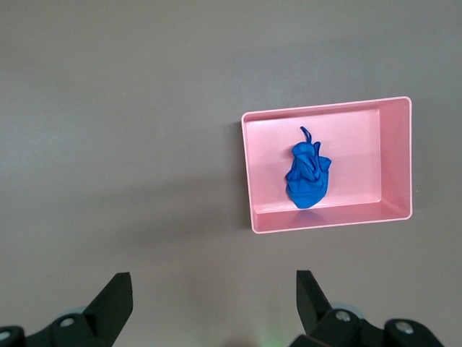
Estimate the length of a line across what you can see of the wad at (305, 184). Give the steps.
Actual span ≈ 15.2 cm
Opposite edges: (300, 208), (316, 141)
Span in the image = sqrt((316 - 300)^2 + (208 - 141)^2) = 69 px
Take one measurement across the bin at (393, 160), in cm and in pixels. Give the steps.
Actual span ≈ 32.7 cm
Opposite edges: (247, 173), (410, 157)
Span in the image = sqrt((410 - 247)^2 + (173 - 157)^2) = 164 px
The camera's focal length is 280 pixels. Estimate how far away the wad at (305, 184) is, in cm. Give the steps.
Depth = focal length * actual span / span in the image = 280 * 15.2 / 69 = 61.7 cm
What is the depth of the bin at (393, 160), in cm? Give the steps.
Depth = focal length * actual span / span in the image = 280 * 32.7 / 164 = 55.8 cm
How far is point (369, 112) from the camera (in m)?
0.606
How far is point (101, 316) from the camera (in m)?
0.116
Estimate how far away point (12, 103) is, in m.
0.618
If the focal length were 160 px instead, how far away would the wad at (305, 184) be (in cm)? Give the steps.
Depth = focal length * actual span / span in the image = 160 * 15.2 / 69 = 35.2 cm
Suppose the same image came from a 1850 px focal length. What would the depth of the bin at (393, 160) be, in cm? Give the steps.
Depth = focal length * actual span / span in the image = 1850 * 32.7 / 164 = 368.9 cm
